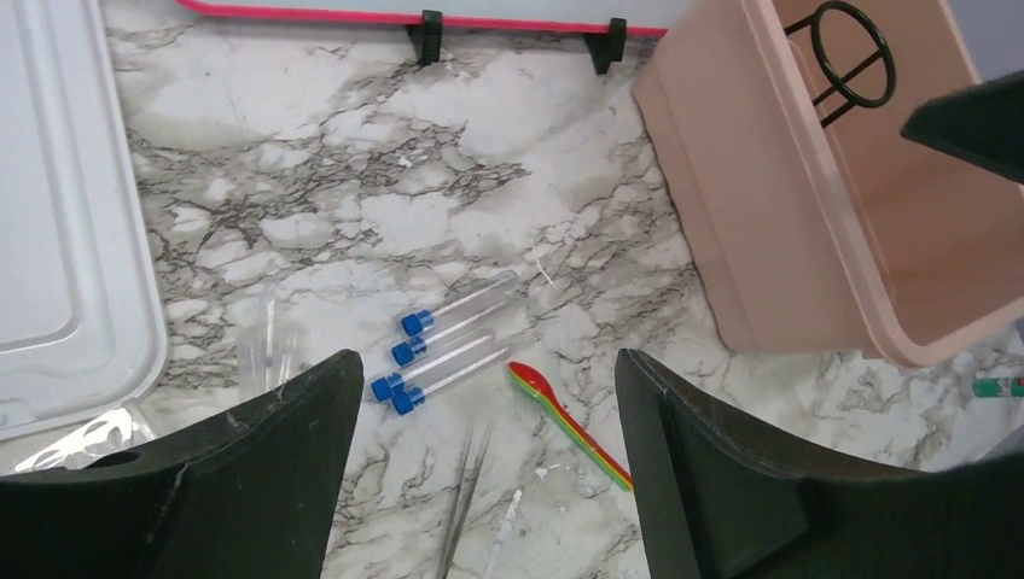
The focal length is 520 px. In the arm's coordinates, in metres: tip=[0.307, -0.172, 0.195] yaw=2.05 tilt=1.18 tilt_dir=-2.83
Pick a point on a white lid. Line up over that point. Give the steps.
White lid: pixel (83, 332)
Going straight down, the gripper lands at: (389, 405)
Offset right in the image ≈ -0.149 m
Offset up in the image ≈ 0.030 m
Image right, in the arm's axes = (cos(yaw), sin(yaw)) = (cos(2.05), sin(2.05)) = (-0.461, 0.887)
Image up, in the arm's axes = (-sin(yaw), cos(yaw)) = (-0.887, -0.461)
Move = offset right * image right + offset up * image up = -0.149 * (-0.461, 0.887) + 0.030 * (-0.887, -0.461) = (0.042, -0.146) m
New position = tip + move = (0.307, -0.172) + (0.042, -0.146) = (0.349, -0.318) m
Distance to move = sqrt(0.042^2 + (-0.146)^2) = 0.152 m
Lined up before the move (within 0.02 m)? 0.152 >= 0.02, so no
